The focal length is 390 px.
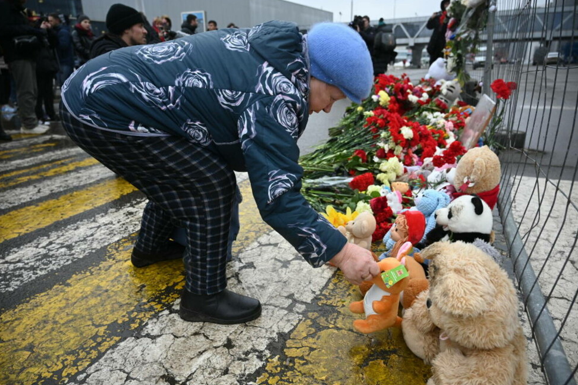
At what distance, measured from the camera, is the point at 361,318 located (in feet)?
6.22

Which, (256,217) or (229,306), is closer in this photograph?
(229,306)

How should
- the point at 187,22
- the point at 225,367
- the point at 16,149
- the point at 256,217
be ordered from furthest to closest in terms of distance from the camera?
the point at 187,22 → the point at 16,149 → the point at 256,217 → the point at 225,367

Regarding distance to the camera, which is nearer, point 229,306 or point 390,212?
point 229,306

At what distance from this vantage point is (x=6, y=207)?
3412mm

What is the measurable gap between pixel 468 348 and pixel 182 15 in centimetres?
1613

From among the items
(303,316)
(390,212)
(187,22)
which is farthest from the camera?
(187,22)

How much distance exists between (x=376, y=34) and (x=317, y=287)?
9199mm

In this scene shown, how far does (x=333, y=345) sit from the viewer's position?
5.69ft

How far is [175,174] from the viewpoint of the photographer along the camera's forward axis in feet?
5.37

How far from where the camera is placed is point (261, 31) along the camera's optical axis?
1518 mm

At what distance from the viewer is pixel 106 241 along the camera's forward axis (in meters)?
2.76

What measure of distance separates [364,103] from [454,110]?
41.7 inches

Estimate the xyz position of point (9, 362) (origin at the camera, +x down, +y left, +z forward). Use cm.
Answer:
(73, 120, 171)

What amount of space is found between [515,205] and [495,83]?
39.4 inches

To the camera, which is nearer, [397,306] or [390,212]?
[397,306]

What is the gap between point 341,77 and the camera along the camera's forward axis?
1464 mm

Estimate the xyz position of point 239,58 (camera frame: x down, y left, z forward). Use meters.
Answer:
(-0.50, 0.18, 1.47)

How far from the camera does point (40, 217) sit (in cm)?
319

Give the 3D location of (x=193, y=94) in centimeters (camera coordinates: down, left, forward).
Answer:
(-37, 36, 147)

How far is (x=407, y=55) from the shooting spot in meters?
44.4

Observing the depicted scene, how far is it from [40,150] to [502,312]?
583 cm

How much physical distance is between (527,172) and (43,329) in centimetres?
435
